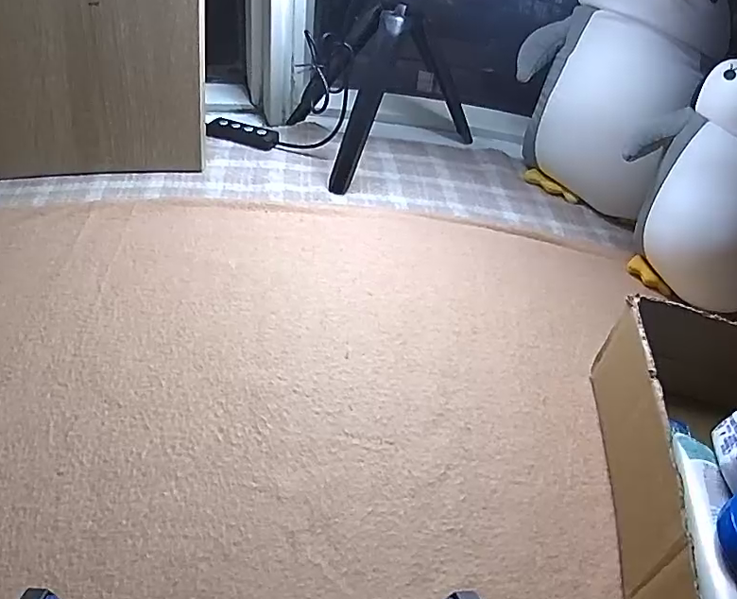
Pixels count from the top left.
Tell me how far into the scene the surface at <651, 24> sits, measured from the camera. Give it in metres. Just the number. 0.423
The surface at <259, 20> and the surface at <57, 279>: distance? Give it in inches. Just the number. 12.3
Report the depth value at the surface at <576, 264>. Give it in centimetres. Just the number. 44.6
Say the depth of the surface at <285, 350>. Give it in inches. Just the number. 12.8
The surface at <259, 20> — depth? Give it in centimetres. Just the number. 50.2
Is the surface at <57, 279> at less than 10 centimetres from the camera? No
